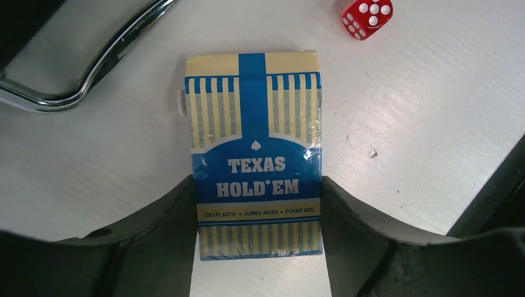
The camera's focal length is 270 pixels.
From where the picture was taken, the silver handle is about 12.6 centimeters away.
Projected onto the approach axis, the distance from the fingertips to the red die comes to 4.9 centimeters.
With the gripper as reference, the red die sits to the right.
